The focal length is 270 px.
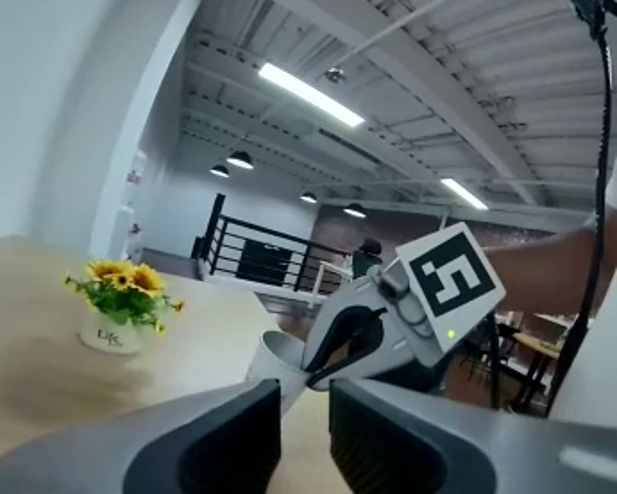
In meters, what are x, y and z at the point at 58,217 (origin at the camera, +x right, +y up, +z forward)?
(-1.130, 0.128, 0.938)

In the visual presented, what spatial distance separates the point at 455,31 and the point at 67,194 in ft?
8.632

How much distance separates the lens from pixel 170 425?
6.5 cm

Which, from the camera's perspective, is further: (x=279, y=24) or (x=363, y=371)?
(x=279, y=24)

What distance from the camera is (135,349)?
0.439 metres

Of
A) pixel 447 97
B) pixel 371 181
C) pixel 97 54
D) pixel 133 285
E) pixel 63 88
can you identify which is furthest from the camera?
pixel 371 181

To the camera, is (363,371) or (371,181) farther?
(371,181)

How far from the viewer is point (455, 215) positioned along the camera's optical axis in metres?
4.177

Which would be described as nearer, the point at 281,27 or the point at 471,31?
the point at 471,31

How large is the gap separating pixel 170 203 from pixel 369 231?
339.4cm

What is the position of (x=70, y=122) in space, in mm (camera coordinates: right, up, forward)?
(-1066, 560, 893)

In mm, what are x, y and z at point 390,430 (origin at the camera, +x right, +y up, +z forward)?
(25, -55, 71)

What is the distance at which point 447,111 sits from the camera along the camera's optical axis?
208.6 centimetres

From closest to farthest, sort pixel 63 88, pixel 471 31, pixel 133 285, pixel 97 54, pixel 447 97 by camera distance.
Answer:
pixel 133 285 → pixel 63 88 → pixel 97 54 → pixel 471 31 → pixel 447 97

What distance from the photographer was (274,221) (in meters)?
4.394

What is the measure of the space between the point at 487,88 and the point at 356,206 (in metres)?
2.646

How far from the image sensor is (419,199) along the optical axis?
180.38 inches

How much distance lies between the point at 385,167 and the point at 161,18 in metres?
3.940

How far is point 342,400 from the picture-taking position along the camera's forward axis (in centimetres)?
9.6

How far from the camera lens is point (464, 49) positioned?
5.444ft

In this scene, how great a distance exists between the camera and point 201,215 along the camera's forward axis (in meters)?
4.012

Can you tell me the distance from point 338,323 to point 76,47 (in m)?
1.315

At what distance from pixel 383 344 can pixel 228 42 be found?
10.801 feet
